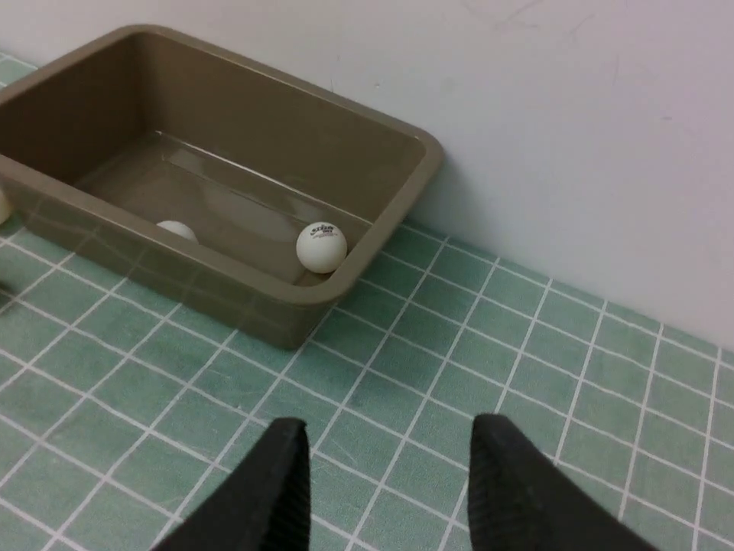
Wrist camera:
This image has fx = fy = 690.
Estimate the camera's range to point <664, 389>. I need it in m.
approx. 0.528 meters

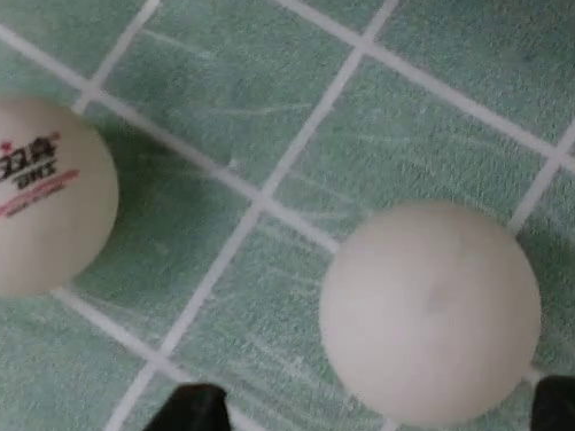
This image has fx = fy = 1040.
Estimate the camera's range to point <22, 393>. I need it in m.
approx. 0.224 meters

